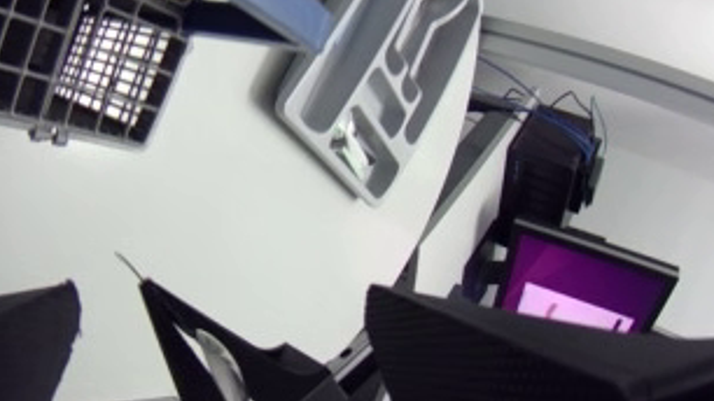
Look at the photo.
- Along the viewing direction, how far away is pixel column 318, row 222? Tell me briefly.
- About 66.0 centimeters.
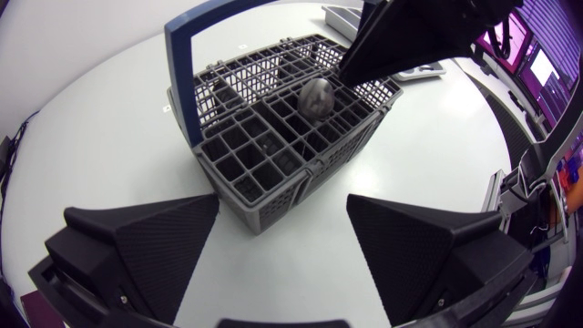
- Along the viewing direction, how far away is pixel column 117, row 71? Tell me briefly.
- About 37.7 centimeters.
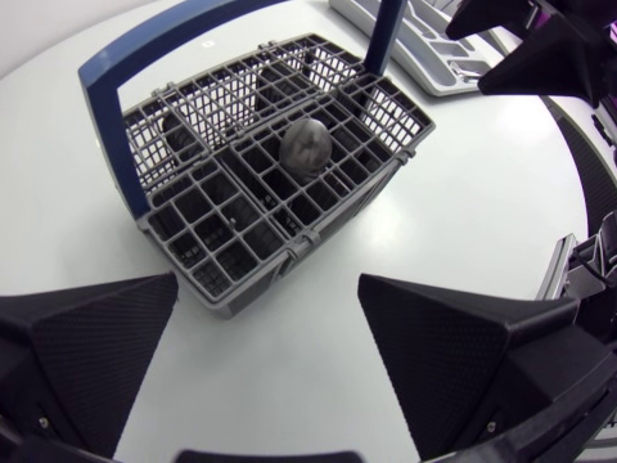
- Along the viewing direction, how far away is pixel column 175, row 230? Tell me briefly.
- About 15.0 centimeters.
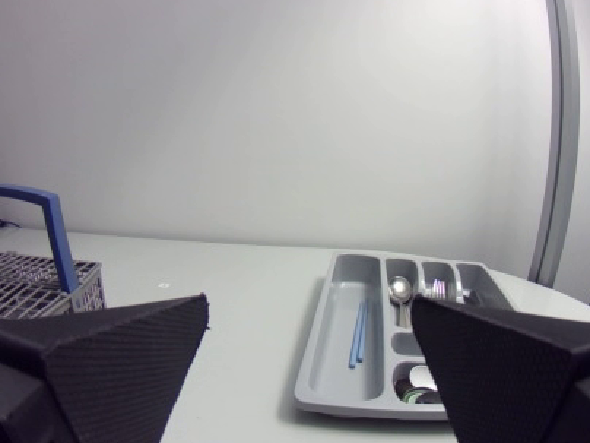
- Along the viewing direction, how far away is pixel column 430, row 331? Tell me briefly.
- About 9.7 centimeters.
